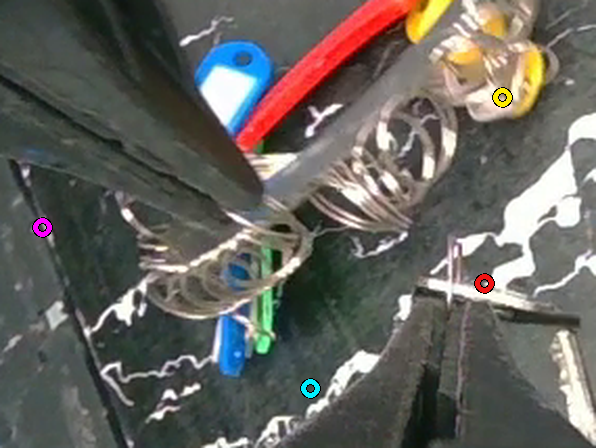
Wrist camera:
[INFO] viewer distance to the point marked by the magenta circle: 389 mm
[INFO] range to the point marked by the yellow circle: 240 mm
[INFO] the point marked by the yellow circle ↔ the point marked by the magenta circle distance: 217 mm
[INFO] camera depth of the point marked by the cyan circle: 294 mm
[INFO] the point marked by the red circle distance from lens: 255 mm
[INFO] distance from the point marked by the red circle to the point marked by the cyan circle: 71 mm
